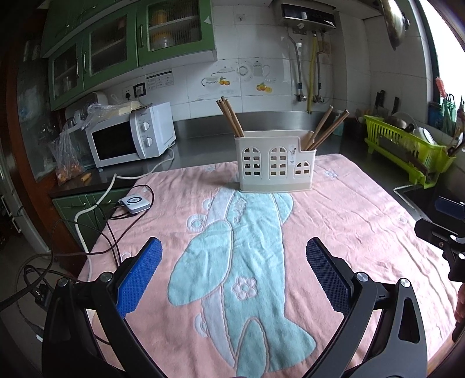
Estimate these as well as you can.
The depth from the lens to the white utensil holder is 41.1 cm.
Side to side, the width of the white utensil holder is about 18.8 cm.
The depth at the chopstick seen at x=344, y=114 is 30.7 cm.
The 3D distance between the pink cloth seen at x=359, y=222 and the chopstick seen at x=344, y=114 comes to 23.5 cm.
